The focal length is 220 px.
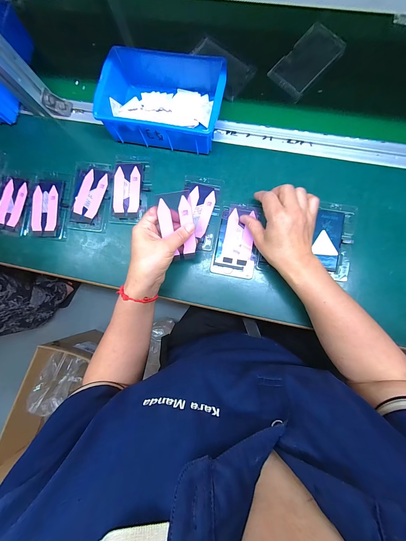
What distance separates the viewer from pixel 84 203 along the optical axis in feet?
1.356

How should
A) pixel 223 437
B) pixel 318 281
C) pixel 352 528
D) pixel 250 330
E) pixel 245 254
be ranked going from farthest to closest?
pixel 250 330
pixel 245 254
pixel 318 281
pixel 223 437
pixel 352 528

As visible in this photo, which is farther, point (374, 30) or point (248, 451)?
point (374, 30)

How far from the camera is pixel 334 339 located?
31.4cm

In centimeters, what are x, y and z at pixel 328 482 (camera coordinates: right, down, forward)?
(8.5, 14.4, 15.2)

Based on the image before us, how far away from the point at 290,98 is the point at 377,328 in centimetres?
40.9

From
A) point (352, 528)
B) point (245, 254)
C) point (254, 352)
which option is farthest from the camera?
point (245, 254)

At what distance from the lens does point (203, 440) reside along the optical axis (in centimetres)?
18.1

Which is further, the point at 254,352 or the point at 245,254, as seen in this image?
the point at 245,254

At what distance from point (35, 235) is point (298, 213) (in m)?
0.458

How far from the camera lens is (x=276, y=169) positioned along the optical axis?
391 mm

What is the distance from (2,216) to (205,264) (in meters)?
0.397

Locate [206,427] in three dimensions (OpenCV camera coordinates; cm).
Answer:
(0.3, 13.5, 19.2)

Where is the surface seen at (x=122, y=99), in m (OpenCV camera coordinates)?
(-0.151, -0.320, 0.419)

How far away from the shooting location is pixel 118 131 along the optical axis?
0.385 metres

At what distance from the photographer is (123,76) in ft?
1.341

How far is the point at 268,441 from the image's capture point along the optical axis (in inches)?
7.01

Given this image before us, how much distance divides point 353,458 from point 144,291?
0.882ft

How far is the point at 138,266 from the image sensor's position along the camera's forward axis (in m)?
0.297

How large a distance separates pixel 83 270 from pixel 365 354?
0.463m

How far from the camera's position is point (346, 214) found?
379 mm

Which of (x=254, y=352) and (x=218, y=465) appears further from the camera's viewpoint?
(x=254, y=352)

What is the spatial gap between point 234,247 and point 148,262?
156 millimetres
